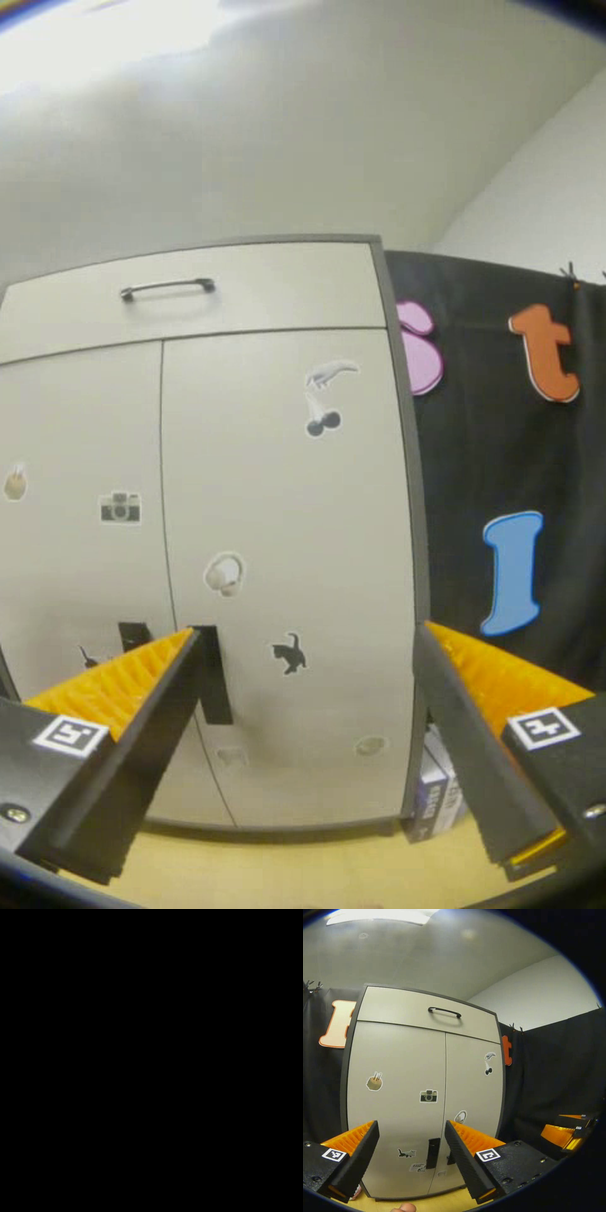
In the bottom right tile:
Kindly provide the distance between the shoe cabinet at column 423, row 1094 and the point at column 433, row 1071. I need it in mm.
73 millimetres
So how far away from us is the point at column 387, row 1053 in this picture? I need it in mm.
288 millimetres
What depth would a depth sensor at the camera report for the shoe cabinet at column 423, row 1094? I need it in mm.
312 millimetres
